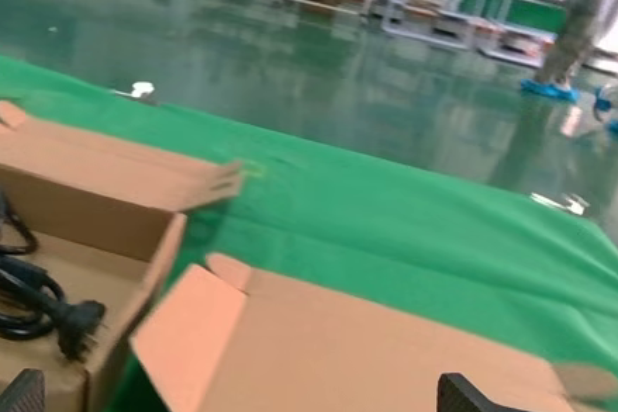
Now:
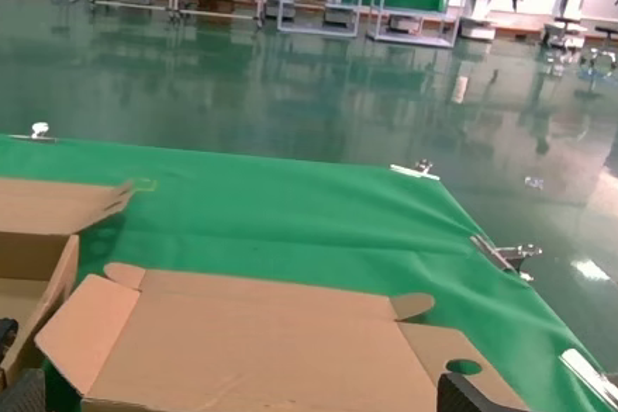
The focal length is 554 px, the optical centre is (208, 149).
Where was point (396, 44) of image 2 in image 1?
[508, 63]
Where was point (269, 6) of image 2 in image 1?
[377, 4]
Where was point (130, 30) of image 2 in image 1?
[230, 9]
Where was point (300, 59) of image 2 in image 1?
[400, 64]
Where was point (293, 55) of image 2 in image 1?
[394, 59]
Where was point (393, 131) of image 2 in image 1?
[487, 153]
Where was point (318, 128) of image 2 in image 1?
[413, 139]
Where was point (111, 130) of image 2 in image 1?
[199, 106]
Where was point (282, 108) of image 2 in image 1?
[376, 112]
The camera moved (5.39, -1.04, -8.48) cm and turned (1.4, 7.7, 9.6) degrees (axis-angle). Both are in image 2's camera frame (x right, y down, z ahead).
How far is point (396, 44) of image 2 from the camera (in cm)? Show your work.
In image 1: (508, 63)
Lens distortion: small
Without the rotation = (508, 63) rotated by (-1.4, -7.7, -9.6) degrees = (401, 42)
Parallax in x = 401 - 396 = 5 px, too small to triangulate
Estimated depth ≈ 622.9 cm
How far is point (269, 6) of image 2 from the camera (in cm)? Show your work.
In image 1: (377, 4)
Lens distortion: small
Without the rotation = (377, 4) rotated by (-1.4, -7.7, -9.6) degrees = (274, 3)
Parallax in x = 274 - 269 = 5 px, too small to triangulate
Estimated depth ≈ 633.1 cm
